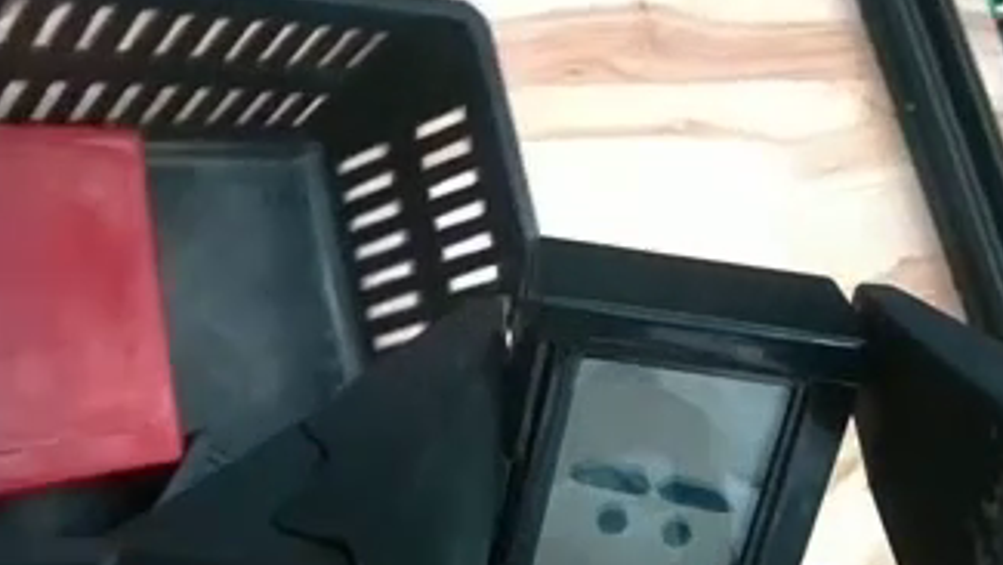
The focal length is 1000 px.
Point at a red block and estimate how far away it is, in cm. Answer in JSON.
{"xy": [57, 350], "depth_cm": 16.5}
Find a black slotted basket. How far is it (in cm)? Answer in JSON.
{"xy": [303, 91], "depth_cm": 21.6}
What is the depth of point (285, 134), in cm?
22.7
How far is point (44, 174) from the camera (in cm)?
17.4
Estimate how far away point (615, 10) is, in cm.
34.7
